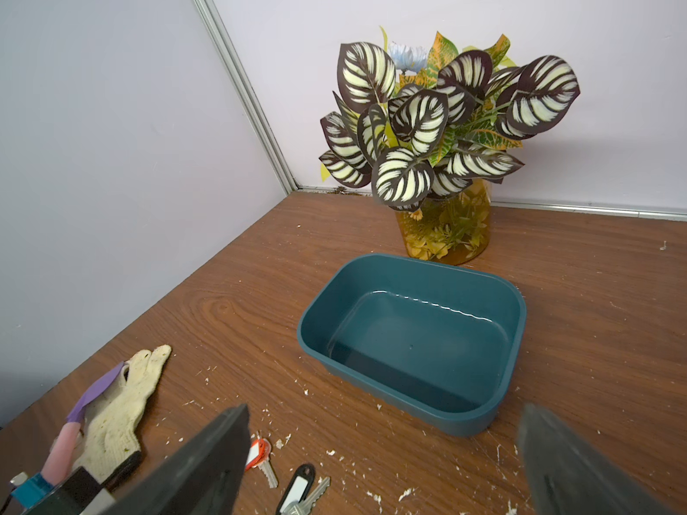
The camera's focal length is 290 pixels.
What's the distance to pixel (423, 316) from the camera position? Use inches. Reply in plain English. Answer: The depth of pixel (423, 316) is 15.6 inches.
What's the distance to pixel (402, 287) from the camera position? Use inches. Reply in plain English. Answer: The depth of pixel (402, 287) is 16.5 inches.
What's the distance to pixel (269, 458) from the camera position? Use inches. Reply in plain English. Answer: The depth of pixel (269, 458) is 13.2 inches.
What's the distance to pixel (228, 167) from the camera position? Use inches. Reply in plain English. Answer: The depth of pixel (228, 167) is 30.7 inches.
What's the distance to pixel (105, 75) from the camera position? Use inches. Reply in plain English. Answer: The depth of pixel (105, 75) is 23.0 inches.
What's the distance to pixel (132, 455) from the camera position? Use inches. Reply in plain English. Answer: The depth of pixel (132, 455) is 15.3 inches.
